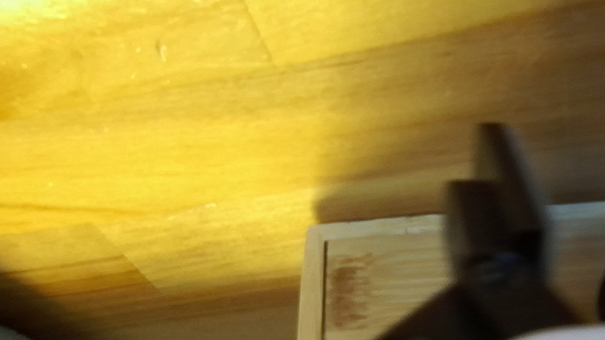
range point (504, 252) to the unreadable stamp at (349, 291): 8 cm
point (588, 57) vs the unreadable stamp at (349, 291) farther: the unreadable stamp at (349, 291)
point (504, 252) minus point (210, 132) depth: -7 cm
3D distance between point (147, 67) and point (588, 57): 10 cm
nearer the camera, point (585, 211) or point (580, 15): point (580, 15)
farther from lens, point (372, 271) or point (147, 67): point (372, 271)
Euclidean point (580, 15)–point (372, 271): 8 cm
